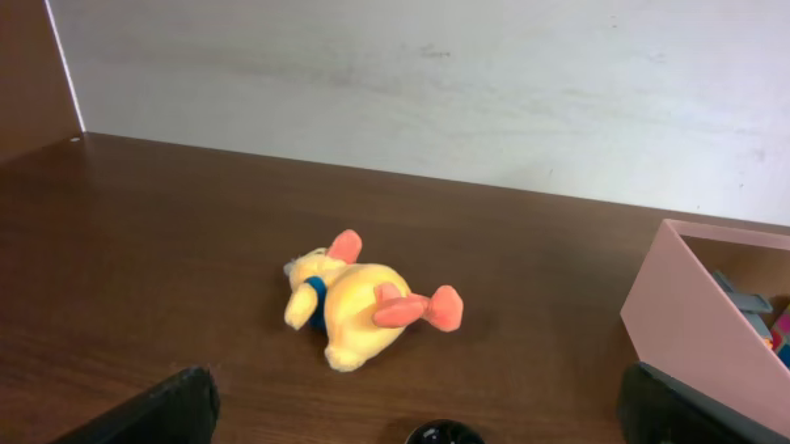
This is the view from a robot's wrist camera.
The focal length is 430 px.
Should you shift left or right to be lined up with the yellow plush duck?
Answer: left
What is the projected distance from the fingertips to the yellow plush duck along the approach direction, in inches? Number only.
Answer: 7
